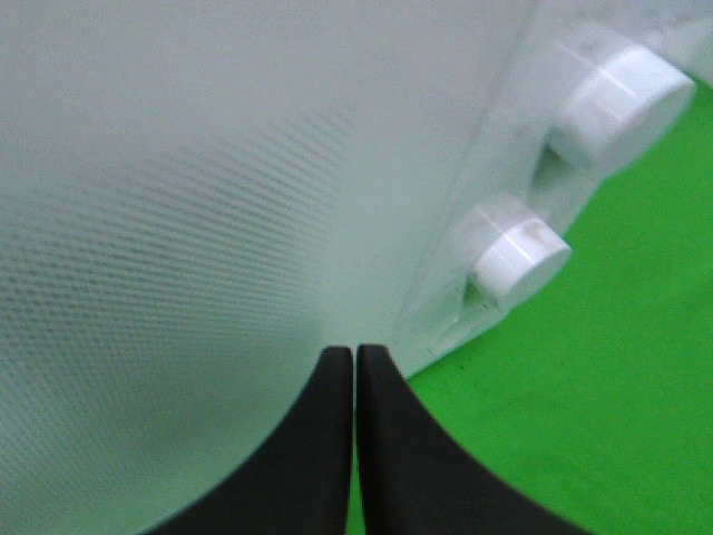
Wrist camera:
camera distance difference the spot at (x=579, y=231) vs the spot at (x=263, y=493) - 32.4 cm
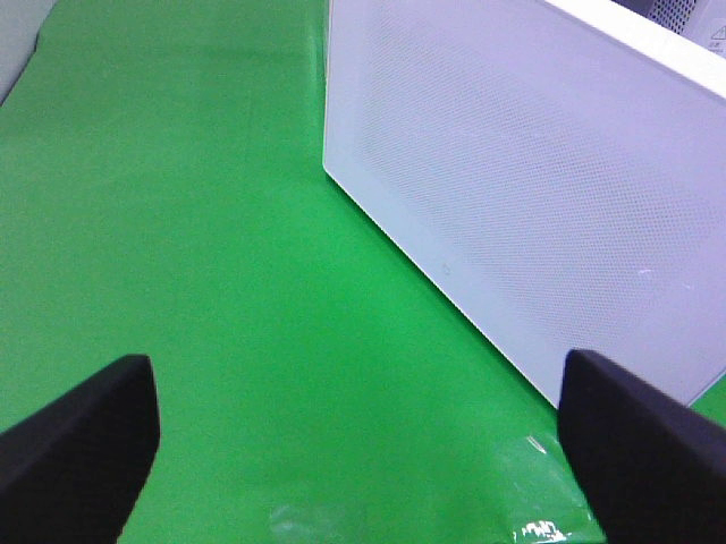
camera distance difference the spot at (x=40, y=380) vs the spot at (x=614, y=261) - 7.4 cm
